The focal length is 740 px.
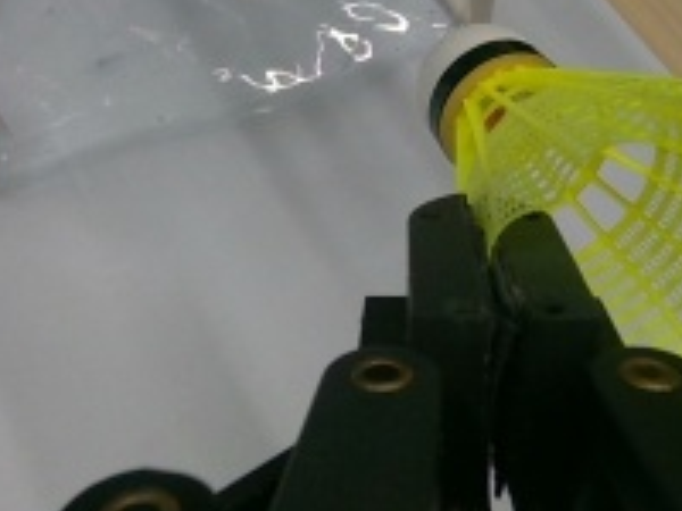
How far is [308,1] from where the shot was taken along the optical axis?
1.070 feet

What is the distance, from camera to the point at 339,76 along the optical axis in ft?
1.014

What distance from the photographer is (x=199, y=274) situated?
0.263 meters

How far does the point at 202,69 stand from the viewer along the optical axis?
0.993ft

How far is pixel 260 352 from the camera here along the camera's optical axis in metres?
0.253

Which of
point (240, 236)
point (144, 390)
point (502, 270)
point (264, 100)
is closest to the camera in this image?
point (502, 270)

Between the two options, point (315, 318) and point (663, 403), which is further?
point (315, 318)

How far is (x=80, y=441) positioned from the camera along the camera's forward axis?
0.769 ft

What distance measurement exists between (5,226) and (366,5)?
0.574 ft

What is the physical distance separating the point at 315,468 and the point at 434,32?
0.966 ft

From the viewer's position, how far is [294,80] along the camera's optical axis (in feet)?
1.003

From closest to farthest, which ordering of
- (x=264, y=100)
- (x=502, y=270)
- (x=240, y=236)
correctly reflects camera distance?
(x=502, y=270)
(x=240, y=236)
(x=264, y=100)

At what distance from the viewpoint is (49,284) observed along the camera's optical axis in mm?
256

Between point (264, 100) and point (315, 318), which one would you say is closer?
point (315, 318)

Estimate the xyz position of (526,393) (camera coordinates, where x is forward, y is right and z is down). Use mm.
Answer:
(77, 20, 14)

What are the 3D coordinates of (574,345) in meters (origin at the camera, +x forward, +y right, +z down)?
(0.076, 0.024, 0.009)

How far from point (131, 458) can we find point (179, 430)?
1.5 cm

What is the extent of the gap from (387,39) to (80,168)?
0.138 meters

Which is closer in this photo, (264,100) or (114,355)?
(114,355)

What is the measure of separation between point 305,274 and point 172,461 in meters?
0.075

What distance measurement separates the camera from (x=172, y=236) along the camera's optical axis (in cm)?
26.8

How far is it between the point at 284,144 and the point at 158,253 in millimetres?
65

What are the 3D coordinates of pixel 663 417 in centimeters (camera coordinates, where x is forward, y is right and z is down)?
(6.5, 2.9, 1.4)
